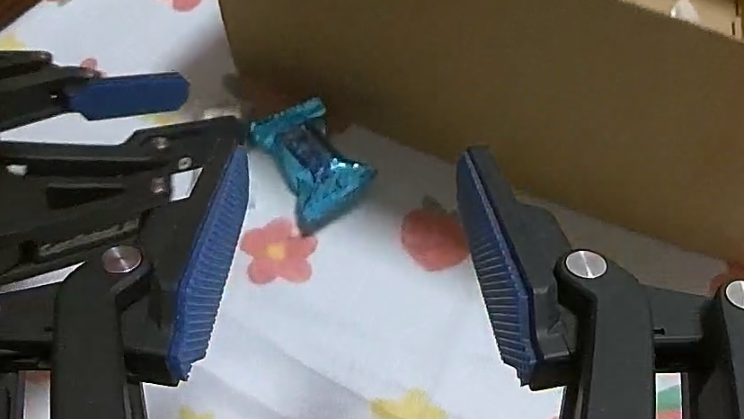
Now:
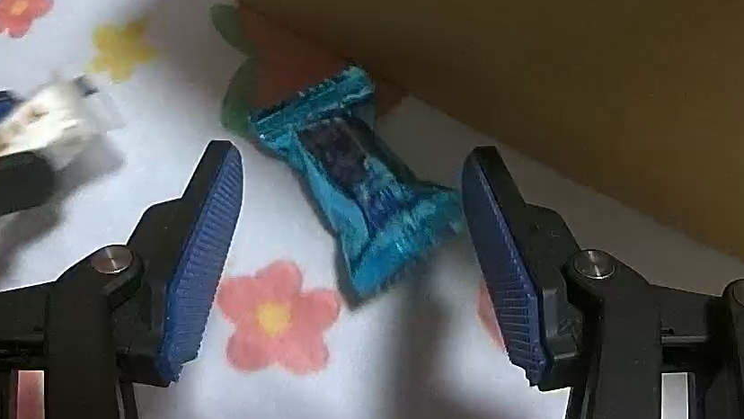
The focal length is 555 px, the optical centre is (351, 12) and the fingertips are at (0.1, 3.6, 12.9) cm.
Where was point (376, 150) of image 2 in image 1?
[325, 144]
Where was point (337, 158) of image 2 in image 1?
[299, 145]
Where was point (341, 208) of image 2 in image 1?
[301, 174]
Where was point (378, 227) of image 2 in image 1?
[321, 183]
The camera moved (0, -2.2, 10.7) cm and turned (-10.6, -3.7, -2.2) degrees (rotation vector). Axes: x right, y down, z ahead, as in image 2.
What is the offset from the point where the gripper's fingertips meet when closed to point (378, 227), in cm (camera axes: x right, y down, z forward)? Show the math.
Same point in image 1: (321, 183)
Lens distortion: small
Corrected for the turn = (321, 183) rotated by (10.6, 3.7, 2.2) degrees = (353, 75)
Parallax in y = 75 - 227 = -152 px
Pixels from centre = 75 - 12 = 63 px
Depth = (focal length * move down - pixels from centre * move ahead) / parallax = (555 * (-2.2) - 63 * 10.7) / (-152) = (-1221 - 674.1) / (-152) = -1895.1 / (-152) = 12.5 cm
Right of the camera ≈ 0.7 cm
Down from the camera ≈ 5.0 cm
Offset = (right, down, depth) - fingertips = (0.7, 5.0, 12.5) - (0.1, 3.6, 12.9) = (0.6, 1.4, -0.4) cm
Is that point where the fingertips would close? maybe
